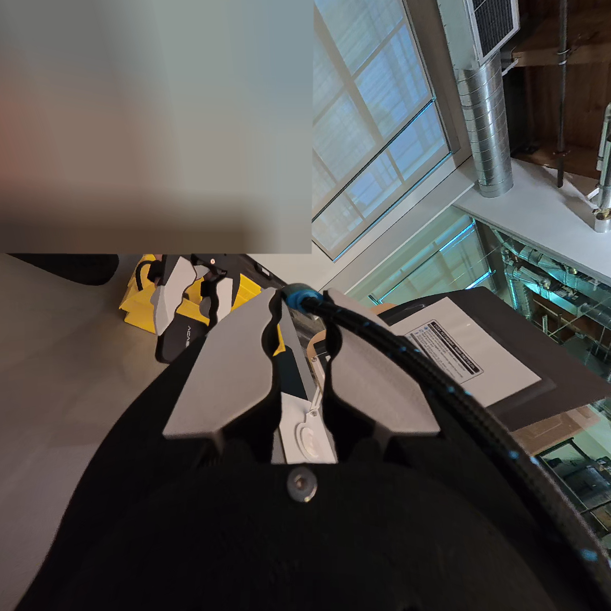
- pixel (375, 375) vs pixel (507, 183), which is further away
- pixel (507, 183)
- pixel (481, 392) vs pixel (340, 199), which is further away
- pixel (340, 199)
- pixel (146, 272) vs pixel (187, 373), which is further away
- pixel (146, 272)
